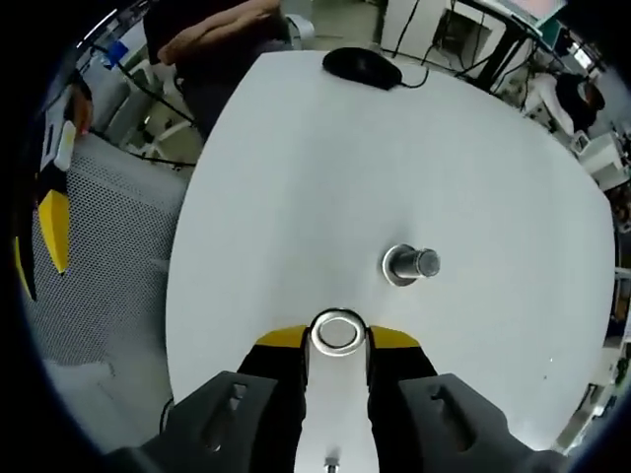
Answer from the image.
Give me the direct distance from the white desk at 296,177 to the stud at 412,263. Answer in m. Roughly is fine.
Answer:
0.14 metres
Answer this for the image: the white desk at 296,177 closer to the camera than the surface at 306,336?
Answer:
no
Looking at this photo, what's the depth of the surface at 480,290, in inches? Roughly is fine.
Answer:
7 inches
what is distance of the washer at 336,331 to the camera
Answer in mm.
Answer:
181 millimetres
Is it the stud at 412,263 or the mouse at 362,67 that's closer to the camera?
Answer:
the stud
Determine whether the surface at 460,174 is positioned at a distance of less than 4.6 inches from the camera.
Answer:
no
